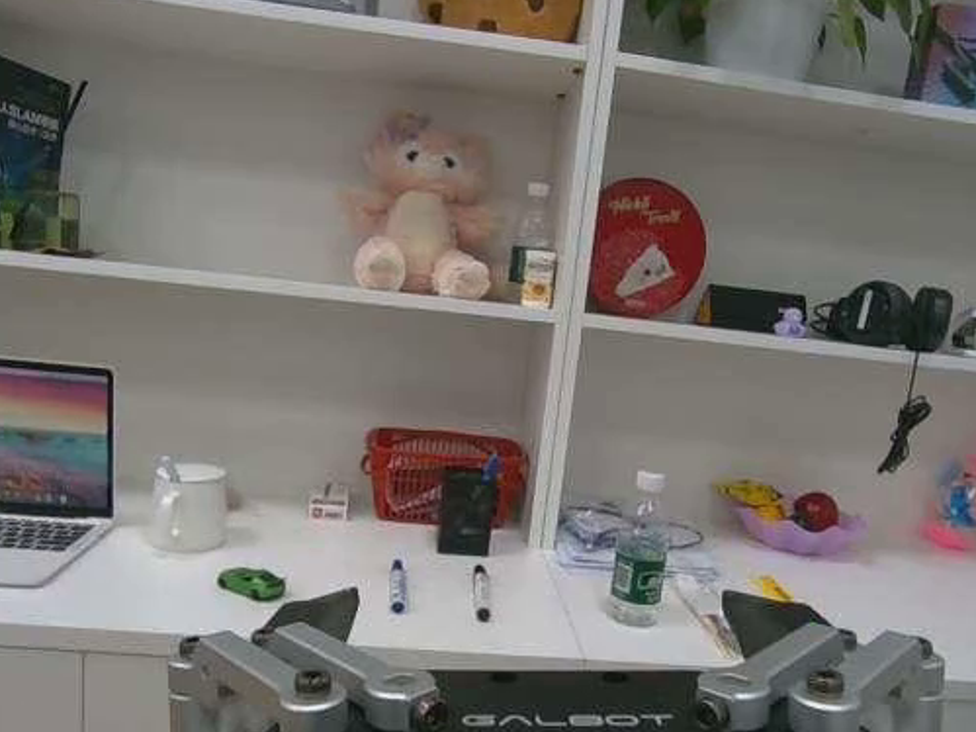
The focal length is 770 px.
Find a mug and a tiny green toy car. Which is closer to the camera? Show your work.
Mug: at (188, 496), depth ≈ 94.2 cm
Tiny green toy car: at (259, 584), depth ≈ 84.4 cm
Depths: 84.4 < 94.2
Closer to the camera: tiny green toy car
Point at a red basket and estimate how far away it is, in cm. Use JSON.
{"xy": [405, 460], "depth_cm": 113.7}
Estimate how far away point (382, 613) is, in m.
0.853
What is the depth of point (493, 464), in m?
1.098
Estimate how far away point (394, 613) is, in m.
0.856
